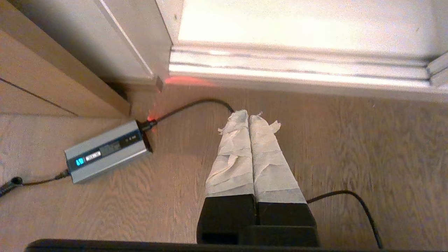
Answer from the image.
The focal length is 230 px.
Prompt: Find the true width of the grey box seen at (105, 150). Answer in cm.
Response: Approximately 10.2 centimeters

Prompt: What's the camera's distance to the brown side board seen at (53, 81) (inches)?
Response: Approximately 18.1 inches

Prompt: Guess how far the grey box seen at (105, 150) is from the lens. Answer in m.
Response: Approximately 0.635 meters

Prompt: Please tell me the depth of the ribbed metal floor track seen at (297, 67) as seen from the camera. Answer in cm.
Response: Approximately 66.7 centimeters

